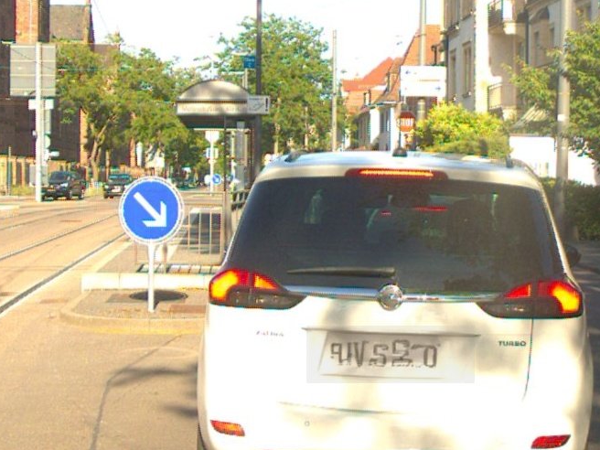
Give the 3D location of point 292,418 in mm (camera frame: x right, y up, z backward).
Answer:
(-33, -775, -6246)

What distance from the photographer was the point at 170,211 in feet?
49.4

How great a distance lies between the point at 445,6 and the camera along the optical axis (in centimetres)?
7584

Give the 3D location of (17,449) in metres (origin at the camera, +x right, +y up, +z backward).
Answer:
(-1.58, -1.20, -8.37)

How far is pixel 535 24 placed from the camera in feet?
199

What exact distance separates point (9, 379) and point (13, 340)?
8.02 ft

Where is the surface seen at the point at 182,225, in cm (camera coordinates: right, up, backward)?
(-142, -1, -1792)

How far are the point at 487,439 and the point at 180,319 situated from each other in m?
8.66

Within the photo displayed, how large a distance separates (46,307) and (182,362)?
519 centimetres

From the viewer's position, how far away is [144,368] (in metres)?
11.7

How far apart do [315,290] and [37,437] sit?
305cm

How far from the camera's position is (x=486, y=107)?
6681cm

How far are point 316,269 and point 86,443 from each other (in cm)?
275

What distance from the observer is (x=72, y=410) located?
9635 mm

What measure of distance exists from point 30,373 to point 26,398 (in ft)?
4.09

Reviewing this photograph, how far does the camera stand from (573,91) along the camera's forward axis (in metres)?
34.7

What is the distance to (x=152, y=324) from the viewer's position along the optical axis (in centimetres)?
1457

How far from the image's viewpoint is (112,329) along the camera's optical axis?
14468 millimetres
